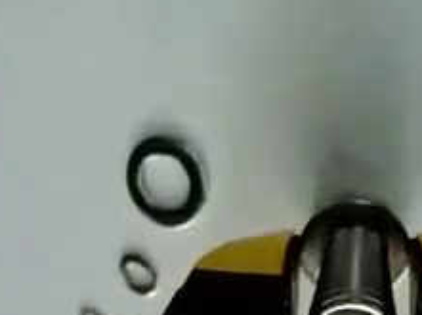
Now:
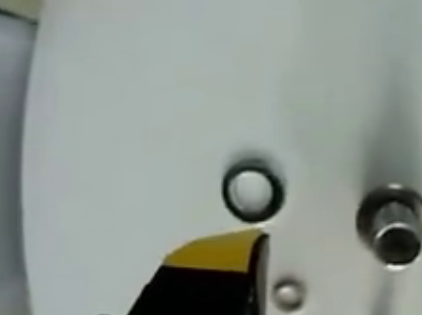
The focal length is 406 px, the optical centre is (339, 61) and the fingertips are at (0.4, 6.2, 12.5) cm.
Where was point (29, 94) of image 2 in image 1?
out of view
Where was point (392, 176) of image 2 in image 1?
[353, 182]
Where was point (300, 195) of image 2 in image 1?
[228, 193]
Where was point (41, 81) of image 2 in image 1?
out of view
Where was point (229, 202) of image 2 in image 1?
[135, 191]
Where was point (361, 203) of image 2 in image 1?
[313, 216]
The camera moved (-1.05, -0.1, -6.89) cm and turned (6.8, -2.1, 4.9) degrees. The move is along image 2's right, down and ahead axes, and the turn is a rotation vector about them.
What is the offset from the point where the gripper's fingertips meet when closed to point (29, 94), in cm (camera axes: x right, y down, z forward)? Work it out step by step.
Match in image 1: out of view, so can't triangulate
Depth: about 23.9 cm
Right of the camera: about -23.4 cm
Down from the camera: about 2.5 cm
Offset = (right, down, depth) - fingertips = (-23.4, 2.5, 23.9) - (0.4, 6.2, 12.5) = (-23.8, -3.7, 11.4) cm
Would the fingertips close on that exact spot? no
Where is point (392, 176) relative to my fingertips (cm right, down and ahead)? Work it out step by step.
Match in image 1: (353, 182)
Lens distortion: small
With the camera's turn undone = (353, 182) rotated by (-6.8, 2.1, -4.9) degrees = (382, 235)
Parallax in y = 235 - 176 = 59 px
Pixels from centre = 235 - 61 = 174 px
Depth = (focal length * move down - pixels from centre * move ahead) / parallax = (406 * (-0.1) - 174 * (-6.89)) / 59 = (-40.6 - (-1198.86)) / 59 = 1158.26 / 59 = 19.6 cm
Right of the camera: about 2.7 cm
Down from the camera: about 5.8 cm
Offset = (right, down, depth) - fingertips = (2.7, 5.8, 19.6) - (0.4, 6.2, 12.5) = (2.3, -0.4, 7.1) cm
Would the fingertips close on that exact spot? no
